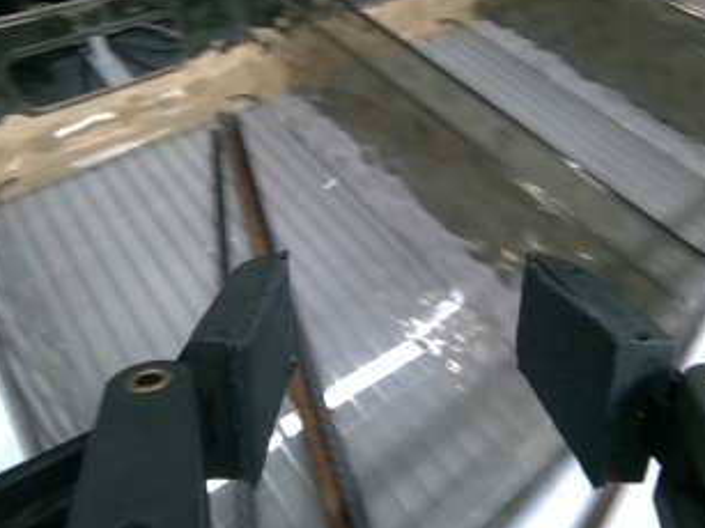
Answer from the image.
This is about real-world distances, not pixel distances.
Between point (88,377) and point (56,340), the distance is 1 inch.
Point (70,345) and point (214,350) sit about 6 inches from each other.
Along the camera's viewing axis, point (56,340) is 8 inches out.
